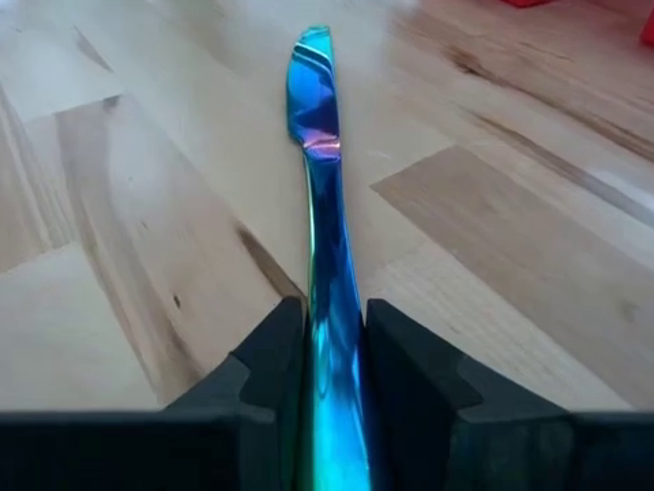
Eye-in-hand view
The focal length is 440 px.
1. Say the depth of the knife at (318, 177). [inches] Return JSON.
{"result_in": 5.5}
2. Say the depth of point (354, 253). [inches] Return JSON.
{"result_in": 5.1}
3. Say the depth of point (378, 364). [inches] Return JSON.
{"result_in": 3.6}
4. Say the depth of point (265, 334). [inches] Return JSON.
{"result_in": 3.3}
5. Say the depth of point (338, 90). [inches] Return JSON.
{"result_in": 7.4}
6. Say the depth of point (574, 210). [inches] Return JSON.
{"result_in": 5.8}
